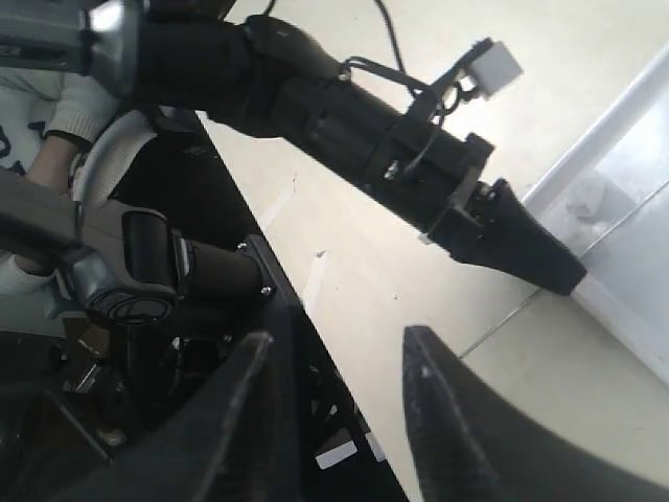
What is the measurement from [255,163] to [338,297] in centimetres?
23.2

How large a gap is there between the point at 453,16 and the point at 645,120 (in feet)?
0.70

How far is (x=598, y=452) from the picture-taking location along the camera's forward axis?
31.7 cm

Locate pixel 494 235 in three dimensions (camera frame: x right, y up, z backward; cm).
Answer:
(8.9, -0.4, -28.4)

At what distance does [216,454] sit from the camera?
71 millimetres

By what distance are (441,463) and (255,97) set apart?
0.745 ft

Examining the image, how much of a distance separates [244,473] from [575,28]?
0.43 meters

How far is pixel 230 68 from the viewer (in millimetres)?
264

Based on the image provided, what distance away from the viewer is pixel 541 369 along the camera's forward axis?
13.81 inches

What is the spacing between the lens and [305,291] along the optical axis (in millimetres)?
518

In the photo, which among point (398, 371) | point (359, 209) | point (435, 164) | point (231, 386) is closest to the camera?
point (231, 386)

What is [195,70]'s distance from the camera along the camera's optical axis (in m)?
0.26

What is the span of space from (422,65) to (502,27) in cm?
7.9

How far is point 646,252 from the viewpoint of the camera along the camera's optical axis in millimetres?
328

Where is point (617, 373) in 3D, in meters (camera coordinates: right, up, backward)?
(0.175, -0.089, -0.321)

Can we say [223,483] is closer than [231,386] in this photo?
Yes

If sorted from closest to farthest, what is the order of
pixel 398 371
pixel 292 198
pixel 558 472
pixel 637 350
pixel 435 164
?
pixel 558 472 < pixel 435 164 < pixel 637 350 < pixel 398 371 < pixel 292 198

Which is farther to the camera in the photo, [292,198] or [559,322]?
[292,198]

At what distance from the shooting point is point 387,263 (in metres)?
0.46

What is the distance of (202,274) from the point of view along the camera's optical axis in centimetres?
46.1

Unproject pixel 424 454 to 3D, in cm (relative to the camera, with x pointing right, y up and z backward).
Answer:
(1.8, -4.3, -9.9)

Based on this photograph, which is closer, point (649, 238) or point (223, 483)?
point (223, 483)

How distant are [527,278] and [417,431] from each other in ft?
0.74
